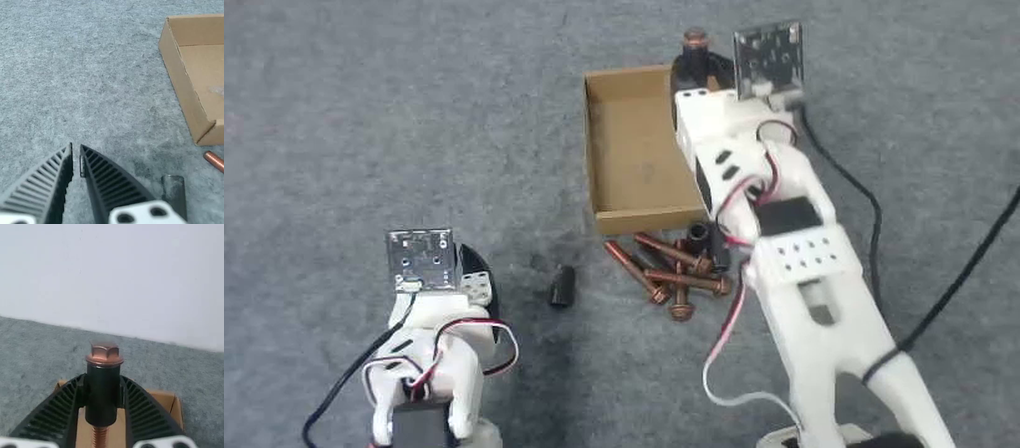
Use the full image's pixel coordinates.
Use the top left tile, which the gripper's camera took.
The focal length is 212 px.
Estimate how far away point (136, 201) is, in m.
0.083
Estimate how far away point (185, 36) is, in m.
0.265
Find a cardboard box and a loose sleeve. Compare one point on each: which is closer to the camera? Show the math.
Cardboard box: pixel (179, 70), depth ≈ 22.0 cm
Loose sleeve: pixel (174, 188), depth ≈ 17.3 cm
Depths: 17.3 < 22.0
Closer: loose sleeve
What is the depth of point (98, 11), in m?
0.294
